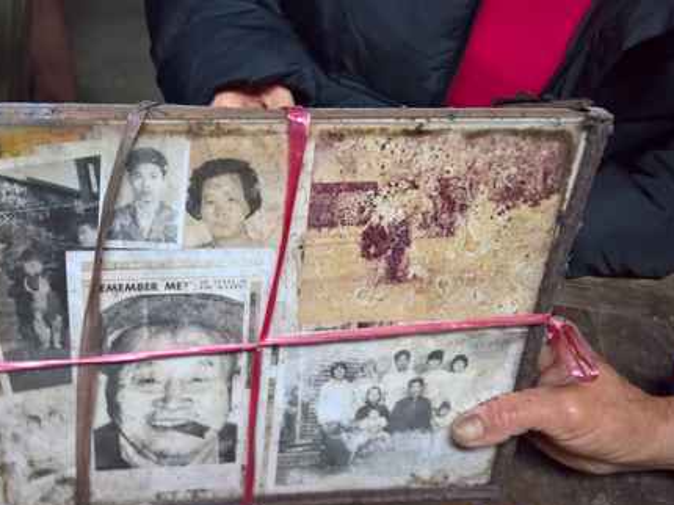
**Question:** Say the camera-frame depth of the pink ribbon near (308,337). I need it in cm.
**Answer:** 56.2 cm

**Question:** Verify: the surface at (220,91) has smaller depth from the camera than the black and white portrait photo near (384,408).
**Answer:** No

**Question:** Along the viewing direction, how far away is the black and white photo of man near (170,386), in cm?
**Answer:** 57.0 cm

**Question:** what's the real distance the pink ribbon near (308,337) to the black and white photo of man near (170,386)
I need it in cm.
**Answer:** 8.4 cm

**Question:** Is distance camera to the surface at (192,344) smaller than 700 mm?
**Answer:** Yes

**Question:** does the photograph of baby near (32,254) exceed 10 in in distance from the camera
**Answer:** Yes

